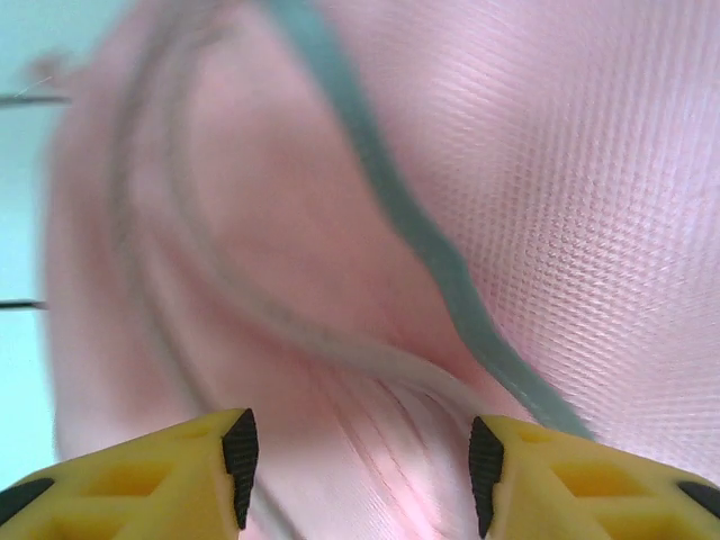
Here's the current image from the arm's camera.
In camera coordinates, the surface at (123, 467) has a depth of 2.8 inches.
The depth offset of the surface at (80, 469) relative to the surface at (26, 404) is -5.8 inches.
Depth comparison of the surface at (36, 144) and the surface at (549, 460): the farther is the surface at (36, 144).
